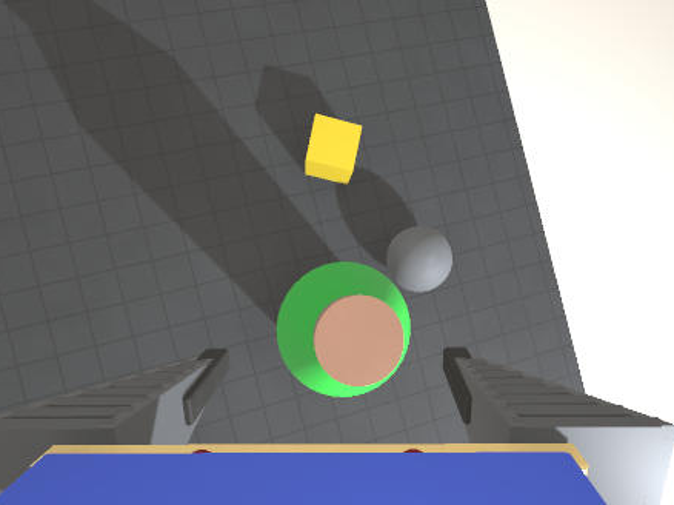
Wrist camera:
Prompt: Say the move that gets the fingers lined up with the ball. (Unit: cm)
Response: right by 4.1 centimetres and up by 0.4 centimetres

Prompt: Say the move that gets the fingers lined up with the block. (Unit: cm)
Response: left by 1.2 centimetres and up by 6.8 centimetres

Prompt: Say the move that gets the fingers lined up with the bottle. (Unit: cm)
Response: right by 0.2 centimetres and up by 0.5 centimetres

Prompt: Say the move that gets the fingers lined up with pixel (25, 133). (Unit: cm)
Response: left by 20.2 centimetres and up by 7.7 centimetres

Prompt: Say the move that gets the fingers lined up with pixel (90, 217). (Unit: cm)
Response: left by 16.5 centimetres and up by 2.7 centimetres

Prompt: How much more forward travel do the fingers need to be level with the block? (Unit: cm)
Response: 14.6 centimetres

